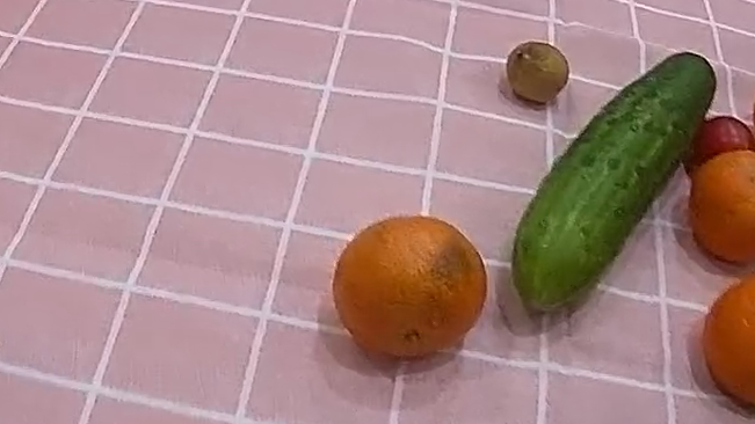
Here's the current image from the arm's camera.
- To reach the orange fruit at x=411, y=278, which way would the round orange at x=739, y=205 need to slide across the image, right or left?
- Left
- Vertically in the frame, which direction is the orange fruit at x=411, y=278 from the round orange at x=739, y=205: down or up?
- Down
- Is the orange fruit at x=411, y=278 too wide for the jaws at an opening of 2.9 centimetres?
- Yes
